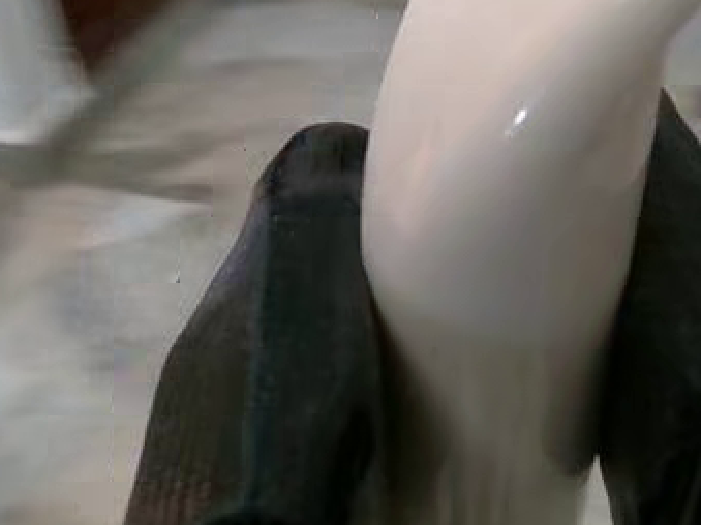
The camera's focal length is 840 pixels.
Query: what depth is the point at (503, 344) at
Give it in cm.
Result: 6.2
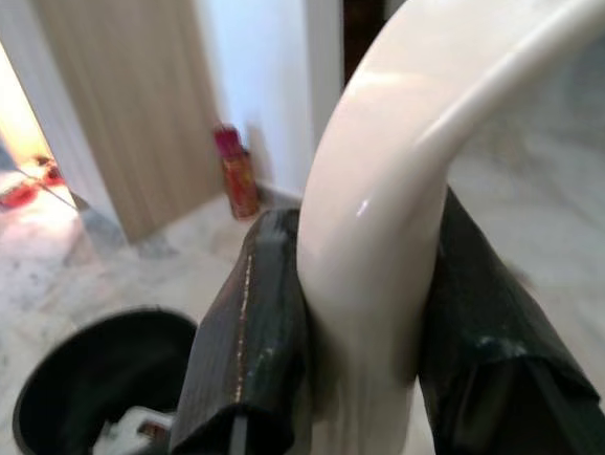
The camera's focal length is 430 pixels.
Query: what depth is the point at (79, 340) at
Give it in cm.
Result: 74.6
